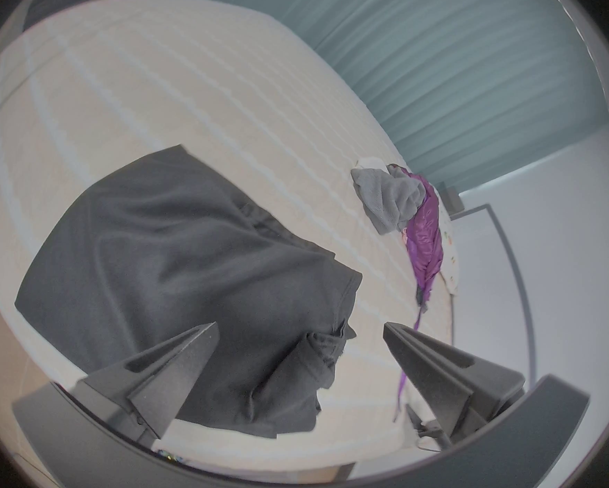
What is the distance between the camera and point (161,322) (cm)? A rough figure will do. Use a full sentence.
The distance from the camera to point (161,322) is 10 centimeters.
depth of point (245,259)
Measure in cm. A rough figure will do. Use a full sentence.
From the viewpoint of this photo, point (245,259) is 16 centimeters away.
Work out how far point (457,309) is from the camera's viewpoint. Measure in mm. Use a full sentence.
Measured from the camera, point (457,309) is 793 millimeters away.
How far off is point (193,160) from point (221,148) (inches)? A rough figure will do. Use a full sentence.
Point (221,148) and point (193,160) sit about 2 inches from each other.
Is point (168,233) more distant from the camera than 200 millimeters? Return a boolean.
false
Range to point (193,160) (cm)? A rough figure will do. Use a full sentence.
The camera is separated from point (193,160) by 16 centimeters.
